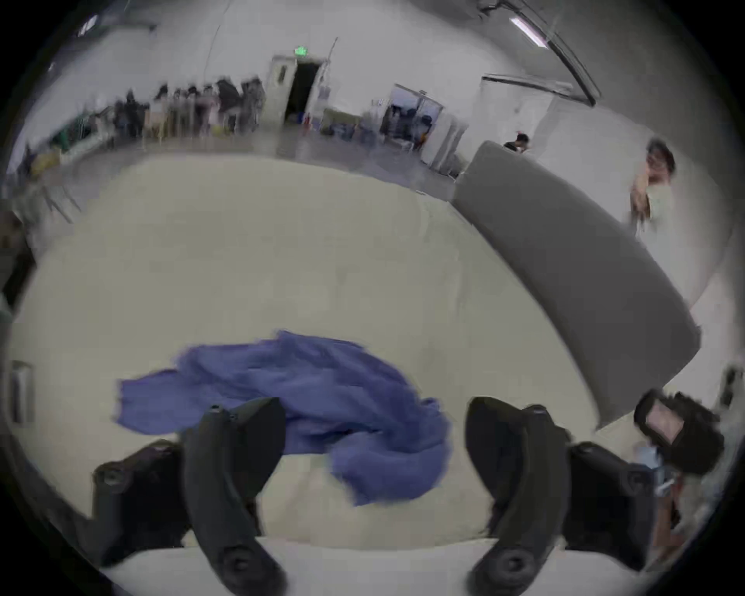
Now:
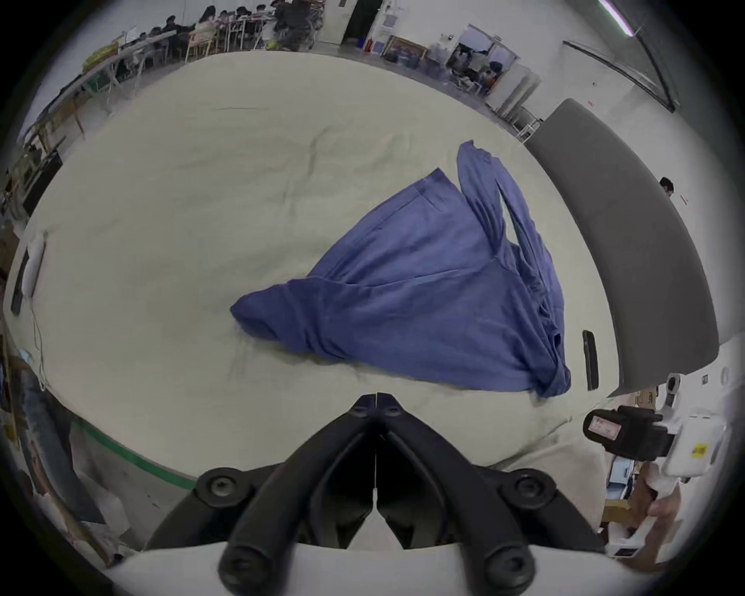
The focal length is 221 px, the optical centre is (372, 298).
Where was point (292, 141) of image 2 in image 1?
[192, 329]
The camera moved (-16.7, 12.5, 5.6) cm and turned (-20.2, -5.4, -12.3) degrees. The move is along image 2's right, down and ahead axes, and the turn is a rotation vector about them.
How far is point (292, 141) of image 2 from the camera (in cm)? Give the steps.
Match in image 1: (192, 329)
Lens distortion: too large to triangulate
Depth by eye: about 28.2 cm
